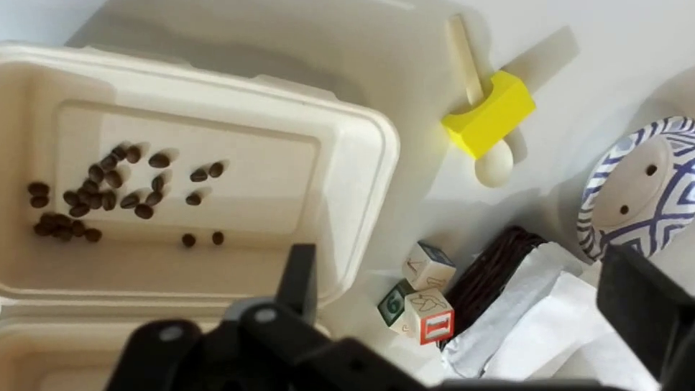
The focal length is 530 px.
[request] distance camera the spot at [258, 197]
In cm, please. No need to be exact. Format: JSON
[reply] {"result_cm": 38}
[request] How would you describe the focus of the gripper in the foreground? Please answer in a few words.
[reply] Dark and noticeably blurred.
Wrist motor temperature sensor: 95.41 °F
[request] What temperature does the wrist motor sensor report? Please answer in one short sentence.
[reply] The wrist motor sensor reports 95.41 °F.
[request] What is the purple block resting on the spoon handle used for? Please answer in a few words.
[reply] The block is yellow, not purple.
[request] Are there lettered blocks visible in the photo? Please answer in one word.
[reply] Yes
[request] In terms of depth, which comes first from the camera: point [353, 96] or point [24, 317]? Format: JSON
[reply] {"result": "point [24, 317]"}
